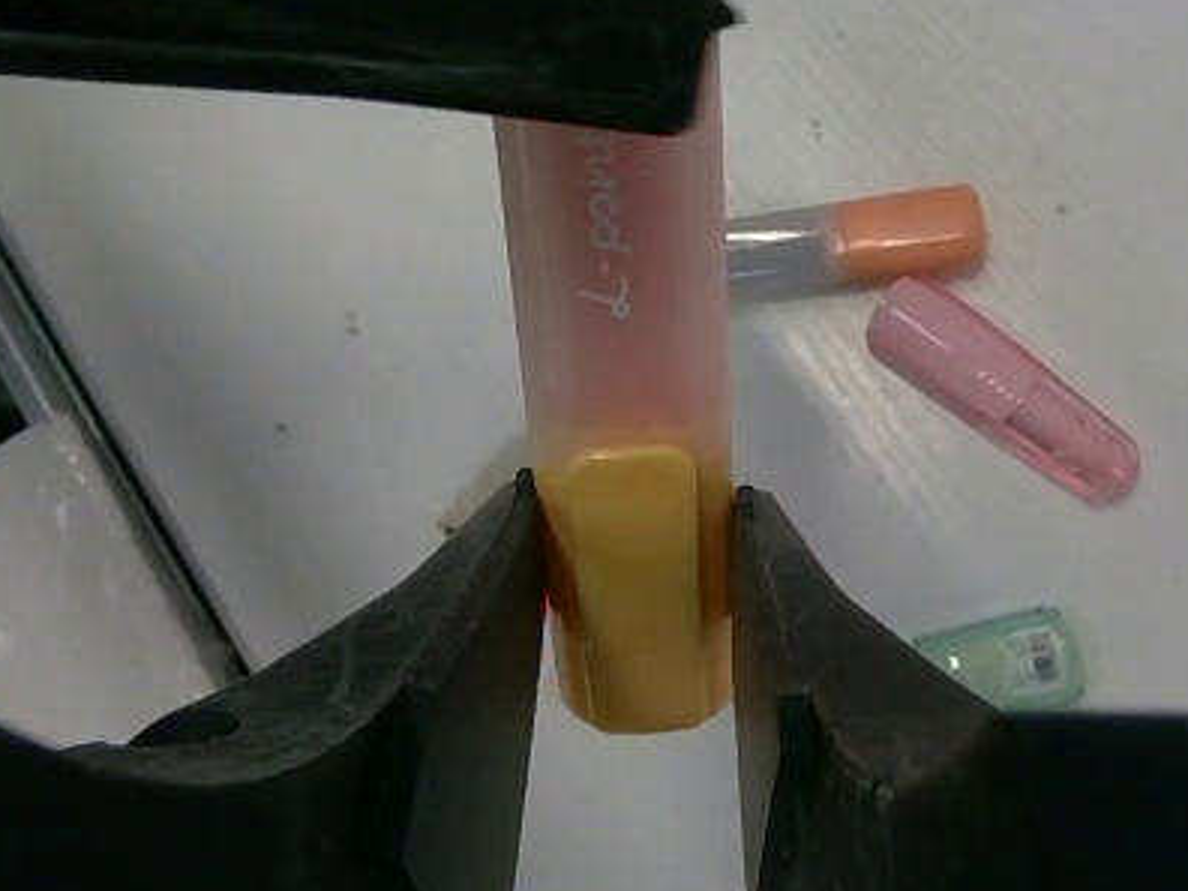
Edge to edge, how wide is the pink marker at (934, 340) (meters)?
Best guess: 0.025 meters.
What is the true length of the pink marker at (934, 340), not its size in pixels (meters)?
About 0.085 meters, I think.
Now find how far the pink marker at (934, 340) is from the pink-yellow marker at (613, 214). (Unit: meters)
It's about 0.223 meters.
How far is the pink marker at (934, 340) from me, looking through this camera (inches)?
13.1 inches or so.
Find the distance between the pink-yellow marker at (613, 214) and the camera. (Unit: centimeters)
That's 12.4 centimeters.
